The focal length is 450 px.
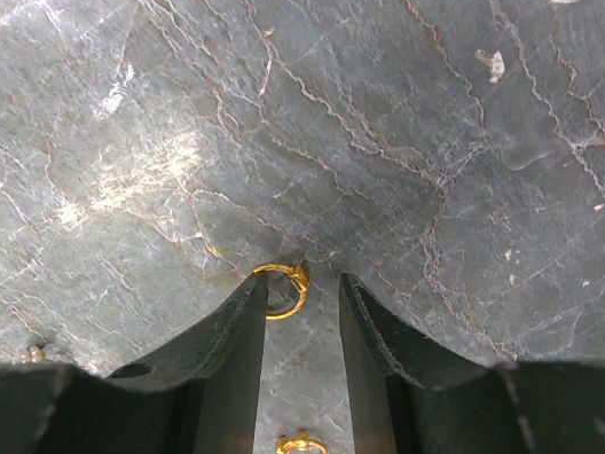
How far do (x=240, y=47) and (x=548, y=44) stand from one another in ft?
0.284

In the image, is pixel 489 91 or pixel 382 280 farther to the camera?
pixel 382 280

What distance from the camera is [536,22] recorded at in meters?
0.122

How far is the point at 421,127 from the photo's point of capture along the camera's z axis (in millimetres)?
133

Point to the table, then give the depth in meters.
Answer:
[401,120], 0.132 meters

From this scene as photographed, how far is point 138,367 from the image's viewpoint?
0.079m

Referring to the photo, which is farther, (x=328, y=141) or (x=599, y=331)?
(x=599, y=331)

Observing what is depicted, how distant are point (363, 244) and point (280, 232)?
28 mm

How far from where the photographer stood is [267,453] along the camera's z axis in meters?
0.191

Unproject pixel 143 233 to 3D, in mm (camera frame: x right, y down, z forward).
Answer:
(-50, 2, 142)

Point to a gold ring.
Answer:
(281,289)

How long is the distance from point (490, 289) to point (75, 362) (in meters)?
0.153

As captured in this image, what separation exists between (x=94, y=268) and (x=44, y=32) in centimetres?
7.1

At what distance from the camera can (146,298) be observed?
0.153 m

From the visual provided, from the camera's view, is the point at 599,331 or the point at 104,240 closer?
the point at 104,240

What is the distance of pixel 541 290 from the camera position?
162 mm

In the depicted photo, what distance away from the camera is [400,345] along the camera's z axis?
0.088 m

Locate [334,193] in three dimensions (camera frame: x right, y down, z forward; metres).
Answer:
(0.010, -0.011, 0.140)

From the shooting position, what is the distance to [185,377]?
0.236 feet
